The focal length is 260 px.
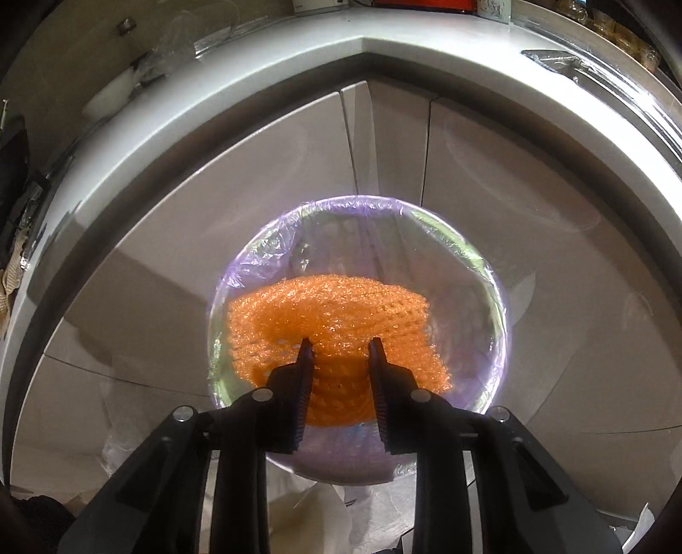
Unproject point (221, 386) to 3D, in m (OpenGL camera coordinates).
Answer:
(-0.104, -0.092, -0.200)

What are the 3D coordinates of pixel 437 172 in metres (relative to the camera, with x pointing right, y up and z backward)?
(0.102, 0.113, -0.247)

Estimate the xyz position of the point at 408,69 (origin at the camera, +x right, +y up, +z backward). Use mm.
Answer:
(59, 182, -167)

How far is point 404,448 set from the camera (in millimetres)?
62

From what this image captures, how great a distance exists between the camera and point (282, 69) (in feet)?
0.515

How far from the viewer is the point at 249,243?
259mm

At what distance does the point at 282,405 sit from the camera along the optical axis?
7.2 cm

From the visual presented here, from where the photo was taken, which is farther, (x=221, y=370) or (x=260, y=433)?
(x=221, y=370)

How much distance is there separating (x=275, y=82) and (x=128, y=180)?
0.453ft

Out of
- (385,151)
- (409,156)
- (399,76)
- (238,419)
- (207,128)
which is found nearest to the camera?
(238,419)

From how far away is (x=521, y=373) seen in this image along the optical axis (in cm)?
31.9

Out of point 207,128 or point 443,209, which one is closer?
point 207,128

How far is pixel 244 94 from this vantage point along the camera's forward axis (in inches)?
6.13

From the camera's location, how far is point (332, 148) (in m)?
0.265

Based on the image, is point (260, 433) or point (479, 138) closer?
point (260, 433)

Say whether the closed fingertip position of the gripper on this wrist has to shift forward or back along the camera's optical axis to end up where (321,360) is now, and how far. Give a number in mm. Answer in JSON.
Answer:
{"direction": "back", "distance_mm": 20}

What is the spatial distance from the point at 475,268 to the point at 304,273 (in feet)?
0.597

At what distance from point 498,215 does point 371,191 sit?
196mm

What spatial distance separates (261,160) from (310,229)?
0.291 ft

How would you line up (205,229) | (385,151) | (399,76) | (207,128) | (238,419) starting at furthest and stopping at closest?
(385,151) → (205,229) → (399,76) → (207,128) → (238,419)

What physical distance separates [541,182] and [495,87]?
79 mm

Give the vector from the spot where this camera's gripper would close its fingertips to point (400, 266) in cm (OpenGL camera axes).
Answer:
(6.8, 5.3, -17.0)

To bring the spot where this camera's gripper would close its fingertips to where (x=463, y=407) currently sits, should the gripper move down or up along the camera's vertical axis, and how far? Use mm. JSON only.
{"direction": "down", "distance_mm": 64}

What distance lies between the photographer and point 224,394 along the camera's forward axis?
0.196 meters

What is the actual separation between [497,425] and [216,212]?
259 millimetres

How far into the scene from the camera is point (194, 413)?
2.44 inches

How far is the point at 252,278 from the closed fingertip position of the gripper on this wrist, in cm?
16.1
